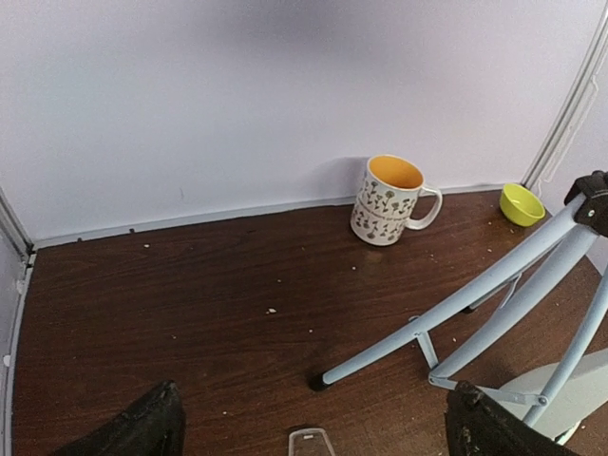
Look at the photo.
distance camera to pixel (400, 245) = 51.1 cm
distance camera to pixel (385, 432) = 30.4 cm
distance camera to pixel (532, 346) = 40.0 cm
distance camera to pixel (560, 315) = 44.7 cm
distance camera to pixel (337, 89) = 43.2 cm
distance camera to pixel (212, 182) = 47.0 cm
